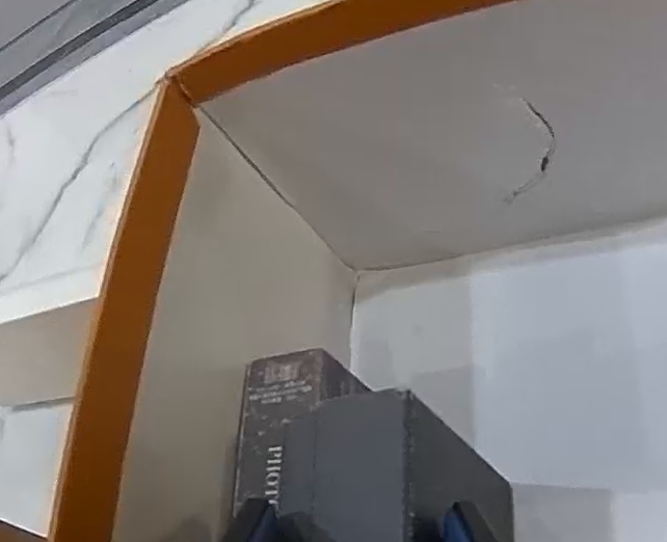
Distance of the dark grey box at pixel <377, 520> from the lens in m? Roughly is fine.
Answer: Roughly 0.12 meters from the viewpoint.
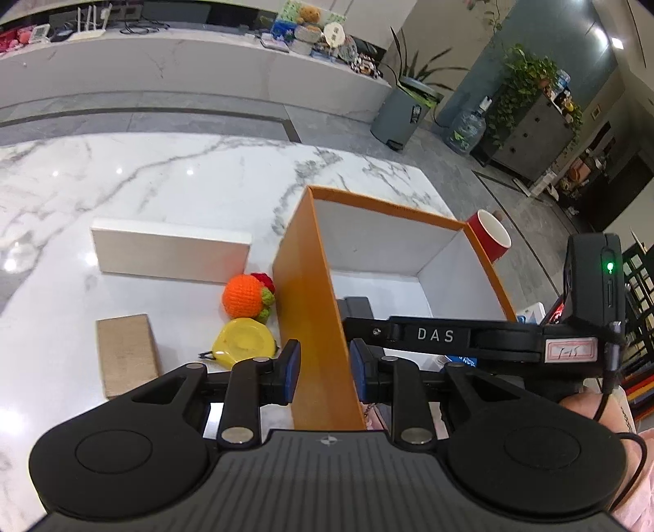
Distance of the yellow tape measure at pixel <245, 340> from the lens in m? Roughly is fine.
Answer: Roughly 0.25 meters from the viewpoint.
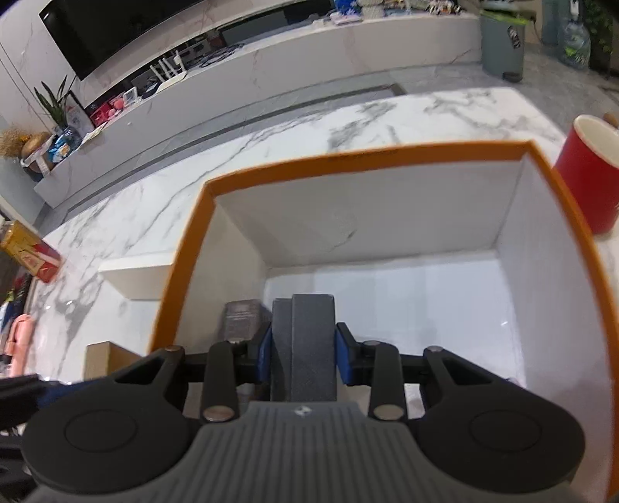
Distance of the spot at <457, 211> from the lens in m? Roughly is fine.
Answer: Roughly 0.18 meters from the viewpoint.
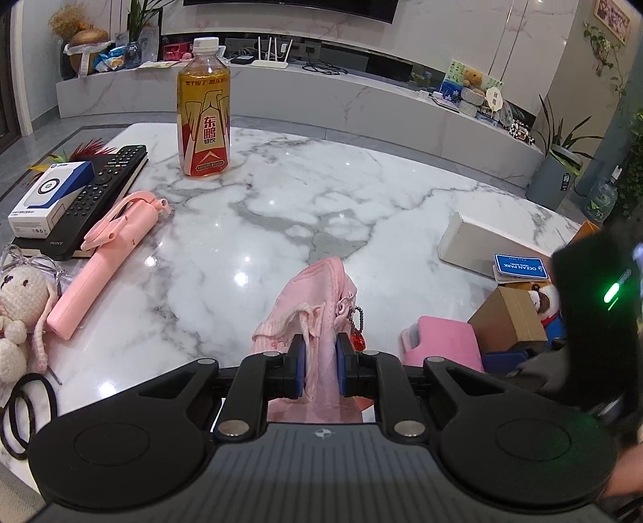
Distance of the drink bottle at pixel <204, 108> from the lens in m? Roughly is fine.
Answer: Roughly 0.28 meters from the viewpoint.
